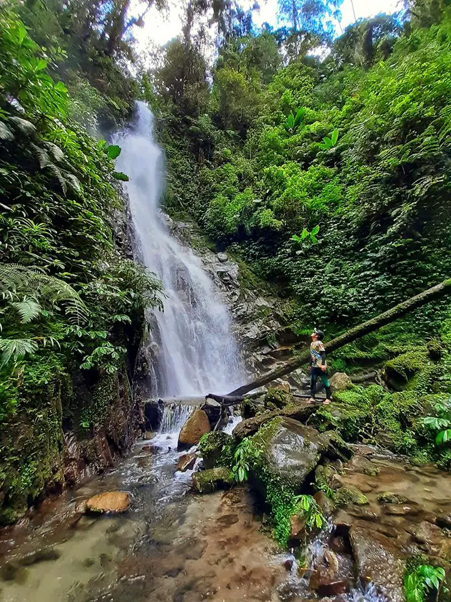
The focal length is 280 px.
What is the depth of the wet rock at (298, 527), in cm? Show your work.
Edges: (297, 515), (297, 540)
Real size ≈ 23.8 cm
Apparent size = 540 − 515 = 25 px
Distance = focal length × real size / apparent size = 280 × 23.8 / 25 = 266.6 cm
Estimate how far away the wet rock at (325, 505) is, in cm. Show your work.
Edges: (317, 491), (331, 515)
Real size ≈ 27.7 cm
Apparent size = √((331 − 317)² + (515 − 491)²) = 28 px
Distance = focal length × real size / apparent size = 280 × 27.7 / 28 = 277.0 cm
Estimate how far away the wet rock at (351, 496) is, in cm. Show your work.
Edges: (333, 497), (367, 497)
Real size ≈ 34.5 cm
Apparent size = 367 − 333 = 34 px
Distance = focal length × real size / apparent size = 280 × 34.5 / 34 = 284.1 cm
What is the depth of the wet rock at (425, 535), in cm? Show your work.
Edges: (409, 532), (444, 532)
Real size ≈ 29.5 cm
Apparent size = 444 − 409 = 35 px
Distance = focal length × real size / apparent size = 280 × 29.5 / 35 = 236.0 cm
